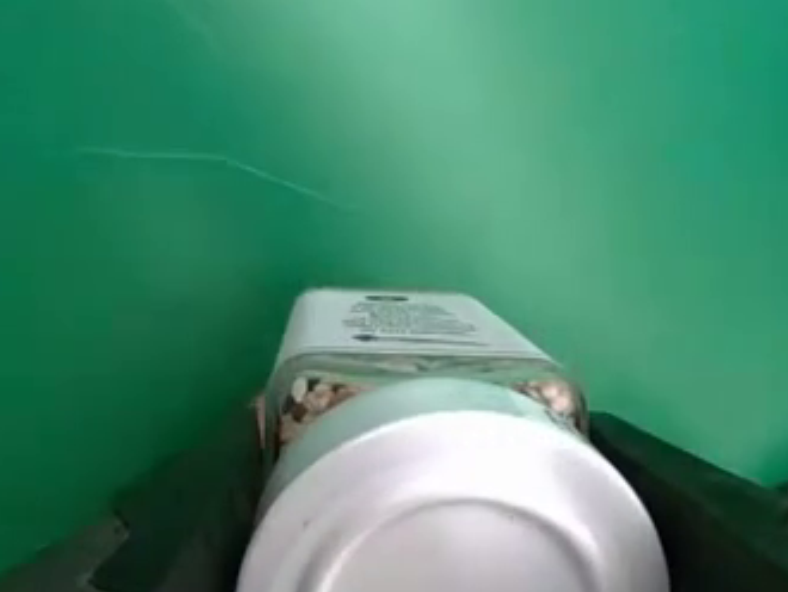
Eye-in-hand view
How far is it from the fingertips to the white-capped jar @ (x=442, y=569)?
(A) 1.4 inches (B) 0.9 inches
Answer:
A
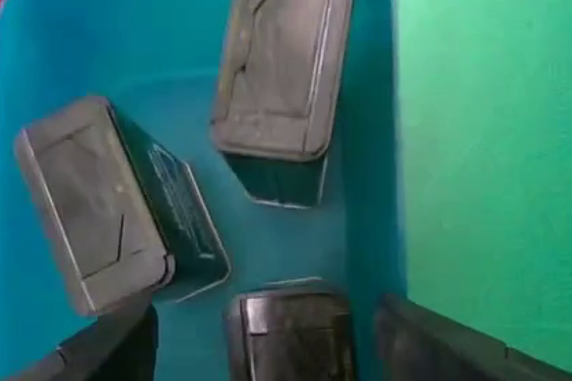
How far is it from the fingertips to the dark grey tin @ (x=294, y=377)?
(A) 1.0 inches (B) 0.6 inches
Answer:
B
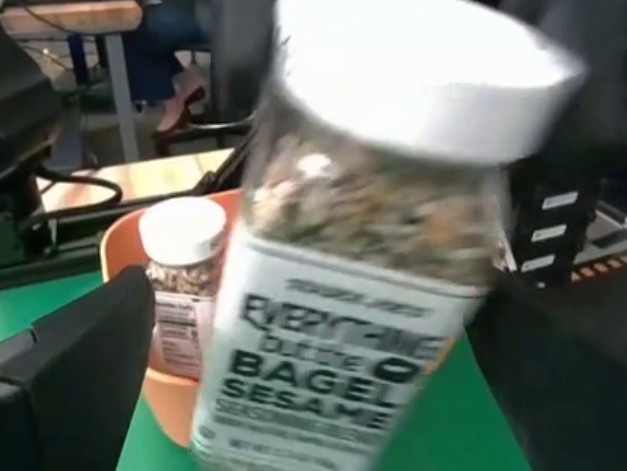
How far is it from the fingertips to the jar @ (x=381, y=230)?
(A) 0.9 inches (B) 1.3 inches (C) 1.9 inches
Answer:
B
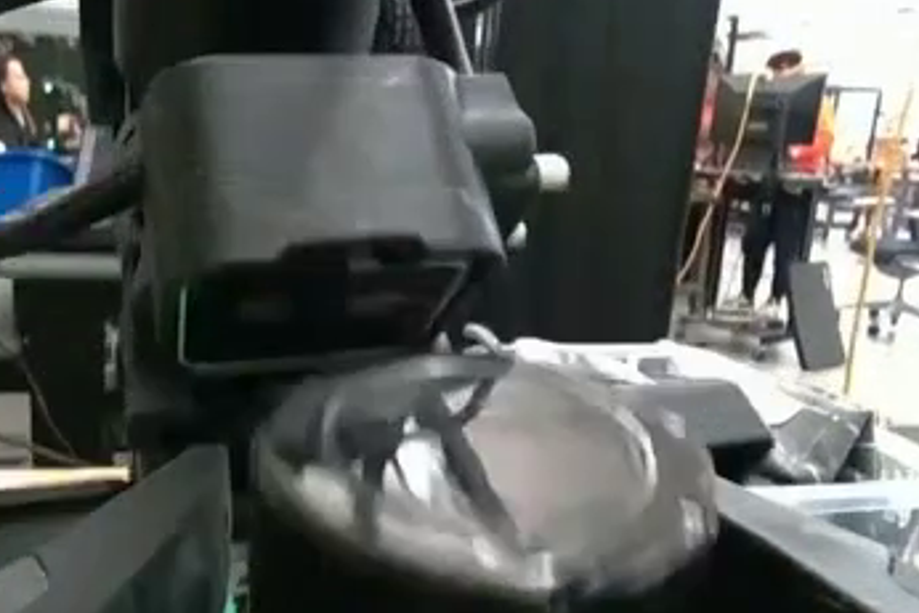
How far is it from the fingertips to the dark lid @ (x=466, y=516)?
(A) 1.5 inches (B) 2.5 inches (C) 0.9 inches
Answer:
A
